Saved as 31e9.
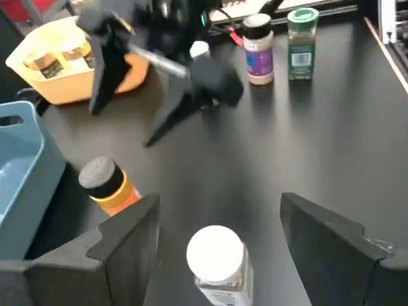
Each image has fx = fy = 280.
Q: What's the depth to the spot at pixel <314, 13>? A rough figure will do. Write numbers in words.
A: Forty-two centimetres.
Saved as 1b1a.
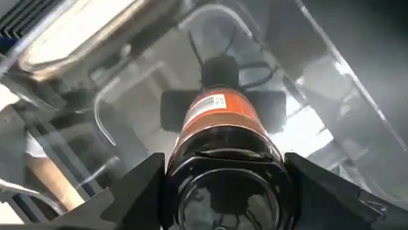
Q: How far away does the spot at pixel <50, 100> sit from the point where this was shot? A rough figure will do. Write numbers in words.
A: Twenty-one centimetres.
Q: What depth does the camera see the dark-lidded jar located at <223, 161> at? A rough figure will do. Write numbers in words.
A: Eight centimetres.
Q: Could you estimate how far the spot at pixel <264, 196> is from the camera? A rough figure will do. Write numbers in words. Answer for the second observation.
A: Eight centimetres.
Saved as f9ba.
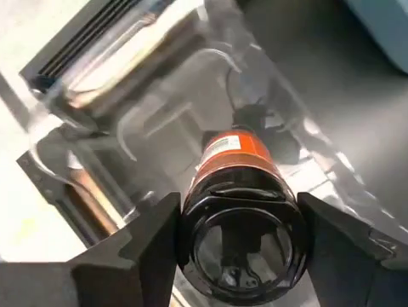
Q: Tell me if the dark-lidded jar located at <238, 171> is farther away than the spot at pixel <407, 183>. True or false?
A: False.
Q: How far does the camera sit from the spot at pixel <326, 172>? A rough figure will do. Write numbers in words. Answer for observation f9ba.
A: Twenty-seven centimetres.
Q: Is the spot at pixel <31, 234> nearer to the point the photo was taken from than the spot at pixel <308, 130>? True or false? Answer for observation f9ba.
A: False.
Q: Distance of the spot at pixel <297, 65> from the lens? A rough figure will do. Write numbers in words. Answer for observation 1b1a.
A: Twenty-two centimetres.
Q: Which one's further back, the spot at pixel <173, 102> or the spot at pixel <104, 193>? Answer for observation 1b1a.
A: The spot at pixel <173, 102>.
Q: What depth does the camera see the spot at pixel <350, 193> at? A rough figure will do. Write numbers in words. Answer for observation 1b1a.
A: Seven centimetres.
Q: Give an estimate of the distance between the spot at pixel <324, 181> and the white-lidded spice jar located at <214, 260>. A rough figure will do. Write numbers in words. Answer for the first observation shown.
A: Twenty-one centimetres.
